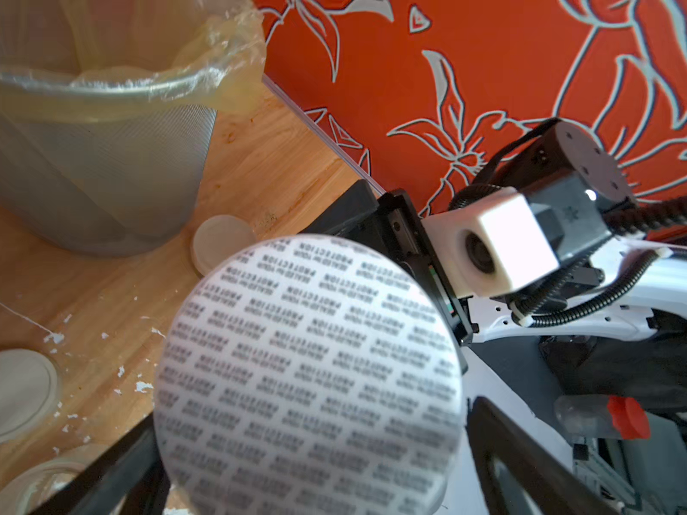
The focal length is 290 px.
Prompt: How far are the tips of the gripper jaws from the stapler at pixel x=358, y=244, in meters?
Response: stapler not visible

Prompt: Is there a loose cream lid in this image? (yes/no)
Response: yes

